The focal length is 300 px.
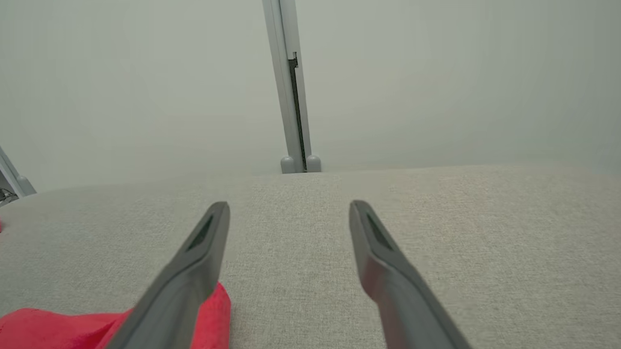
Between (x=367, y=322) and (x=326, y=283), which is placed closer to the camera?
(x=367, y=322)

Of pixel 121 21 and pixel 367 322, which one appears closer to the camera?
pixel 367 322

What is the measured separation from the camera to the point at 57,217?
0.420m

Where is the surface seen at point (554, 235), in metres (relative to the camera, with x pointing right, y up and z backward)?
(0.236, -0.059, -0.300)

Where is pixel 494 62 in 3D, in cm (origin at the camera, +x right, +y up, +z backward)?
(38.1, 23.3, -64.8)

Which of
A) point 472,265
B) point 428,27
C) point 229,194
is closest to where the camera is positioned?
point 472,265

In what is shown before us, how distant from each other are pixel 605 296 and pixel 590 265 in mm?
34

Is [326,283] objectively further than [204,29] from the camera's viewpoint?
No

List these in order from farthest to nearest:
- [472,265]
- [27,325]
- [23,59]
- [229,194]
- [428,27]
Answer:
1. [23,59]
2. [428,27]
3. [229,194]
4. [472,265]
5. [27,325]

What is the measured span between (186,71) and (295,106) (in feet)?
0.918

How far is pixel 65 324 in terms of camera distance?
0.196 metres

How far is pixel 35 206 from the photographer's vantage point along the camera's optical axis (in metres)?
0.469

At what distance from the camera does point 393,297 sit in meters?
0.073

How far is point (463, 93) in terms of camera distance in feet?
2.249

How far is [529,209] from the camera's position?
338 millimetres

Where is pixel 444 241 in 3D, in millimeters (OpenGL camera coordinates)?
(131, -66, -299)

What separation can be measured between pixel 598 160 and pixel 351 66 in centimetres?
62.3

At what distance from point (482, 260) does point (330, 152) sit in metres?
0.541

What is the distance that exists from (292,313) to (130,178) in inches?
33.98

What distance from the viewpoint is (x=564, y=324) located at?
0.220 m

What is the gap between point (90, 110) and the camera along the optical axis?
781mm

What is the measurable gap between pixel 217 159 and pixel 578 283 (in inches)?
30.23

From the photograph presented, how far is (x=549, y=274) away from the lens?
0.258 m
